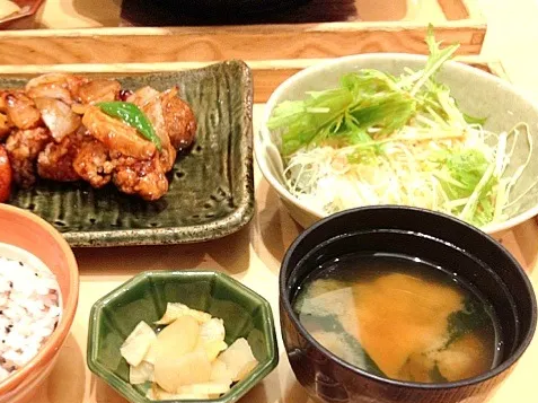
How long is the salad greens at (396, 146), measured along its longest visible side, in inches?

approximately 5.4in

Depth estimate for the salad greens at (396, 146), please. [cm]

approximately 52.4cm

